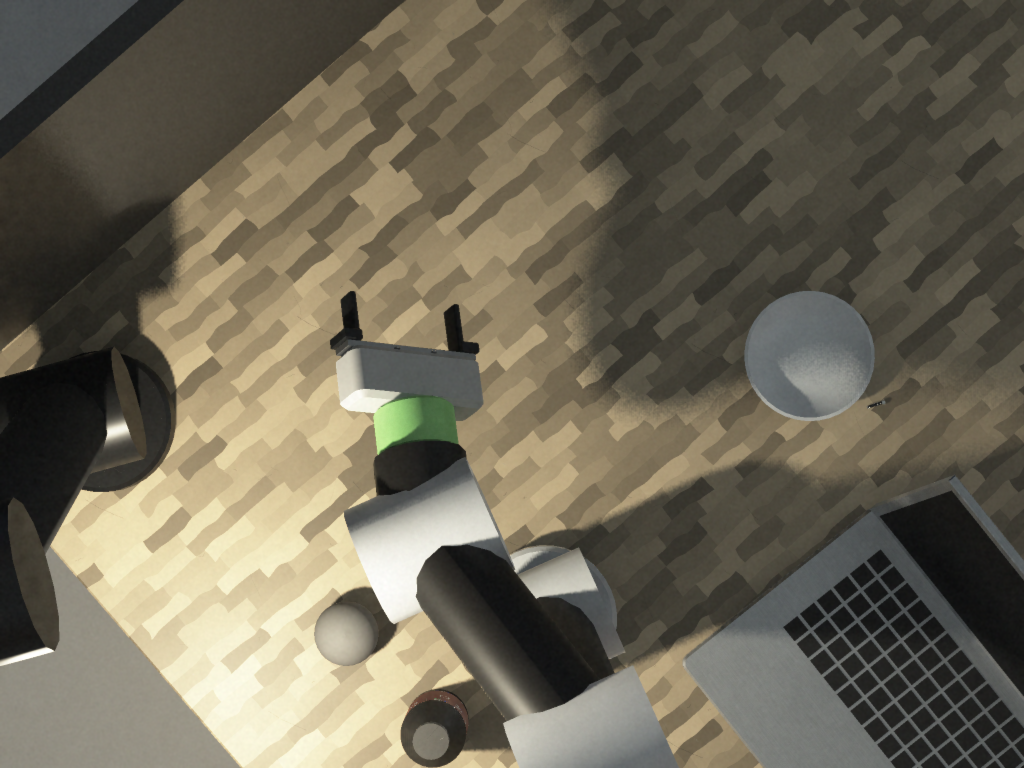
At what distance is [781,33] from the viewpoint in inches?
84.36

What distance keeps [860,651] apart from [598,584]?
242 millimetres

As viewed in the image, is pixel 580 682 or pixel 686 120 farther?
pixel 686 120

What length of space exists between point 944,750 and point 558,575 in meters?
0.401

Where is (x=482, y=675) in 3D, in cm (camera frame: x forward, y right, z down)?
(178.5, -2.2, 21.9)

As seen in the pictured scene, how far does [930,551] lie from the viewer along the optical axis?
6.761ft

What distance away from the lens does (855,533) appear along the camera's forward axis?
6.948 feet

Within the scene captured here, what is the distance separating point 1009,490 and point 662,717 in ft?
1.217

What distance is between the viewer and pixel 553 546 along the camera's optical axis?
2.106 m

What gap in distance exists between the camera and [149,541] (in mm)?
2133

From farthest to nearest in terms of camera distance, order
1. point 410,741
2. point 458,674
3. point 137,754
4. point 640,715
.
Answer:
1. point 137,754
2. point 458,674
3. point 410,741
4. point 640,715

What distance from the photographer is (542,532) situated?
2.131m

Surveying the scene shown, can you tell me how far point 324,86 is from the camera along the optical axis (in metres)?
2.144

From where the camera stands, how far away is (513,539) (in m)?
2.131

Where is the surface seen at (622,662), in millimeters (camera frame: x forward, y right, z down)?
(2127, 99, 249)

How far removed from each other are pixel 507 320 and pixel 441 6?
0.290 m

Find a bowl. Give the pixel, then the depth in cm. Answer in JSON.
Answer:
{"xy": [809, 355], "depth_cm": 213.0}

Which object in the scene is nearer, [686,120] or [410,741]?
[410,741]
